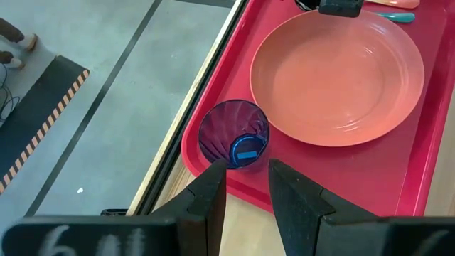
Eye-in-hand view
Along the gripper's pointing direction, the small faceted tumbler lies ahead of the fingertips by 24 centimeters.
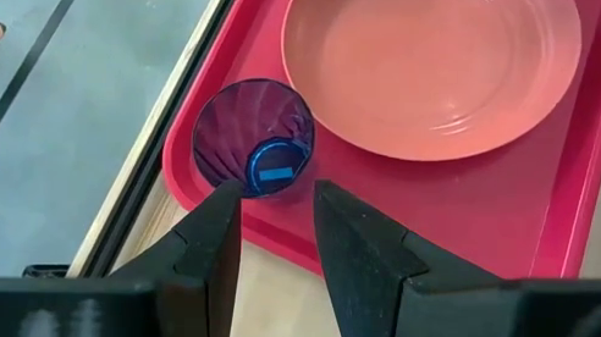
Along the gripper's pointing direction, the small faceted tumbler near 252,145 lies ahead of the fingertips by 26 centimeters.
